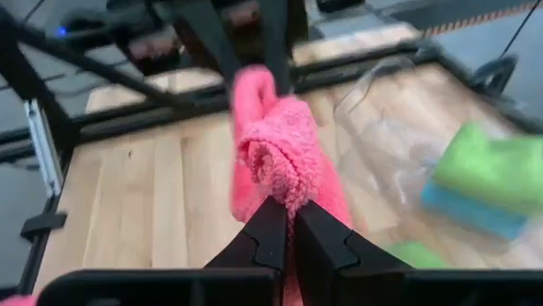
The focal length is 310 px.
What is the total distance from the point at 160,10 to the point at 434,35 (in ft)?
8.62

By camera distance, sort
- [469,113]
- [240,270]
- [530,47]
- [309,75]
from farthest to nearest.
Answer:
[530,47]
[309,75]
[469,113]
[240,270]

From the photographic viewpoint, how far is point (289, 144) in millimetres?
109

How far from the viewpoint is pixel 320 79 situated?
59.9 cm

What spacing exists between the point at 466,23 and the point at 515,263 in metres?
2.66

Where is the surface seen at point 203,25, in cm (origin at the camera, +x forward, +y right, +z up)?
(19.2, -4.3, 8.1)

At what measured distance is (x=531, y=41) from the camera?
218.9 cm

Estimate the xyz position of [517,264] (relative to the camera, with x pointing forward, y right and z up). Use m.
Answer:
(0.349, 0.274, -0.125)

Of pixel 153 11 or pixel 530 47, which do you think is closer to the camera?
pixel 153 11

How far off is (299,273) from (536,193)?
338 millimetres

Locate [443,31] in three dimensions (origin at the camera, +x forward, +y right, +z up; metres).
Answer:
(2.371, 1.318, 0.929)

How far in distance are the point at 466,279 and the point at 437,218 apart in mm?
408

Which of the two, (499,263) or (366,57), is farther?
(366,57)

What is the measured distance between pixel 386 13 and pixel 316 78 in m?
2.47

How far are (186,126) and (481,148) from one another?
449 millimetres

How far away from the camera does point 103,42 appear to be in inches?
8.25

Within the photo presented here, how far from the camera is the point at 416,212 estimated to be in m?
0.40

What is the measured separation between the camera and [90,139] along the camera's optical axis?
0.55m

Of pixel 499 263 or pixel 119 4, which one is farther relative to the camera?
pixel 499 263

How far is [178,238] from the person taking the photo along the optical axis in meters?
0.40

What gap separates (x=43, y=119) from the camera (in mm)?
479

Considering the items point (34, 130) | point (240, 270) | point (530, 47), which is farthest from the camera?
point (530, 47)

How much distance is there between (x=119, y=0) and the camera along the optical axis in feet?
0.65
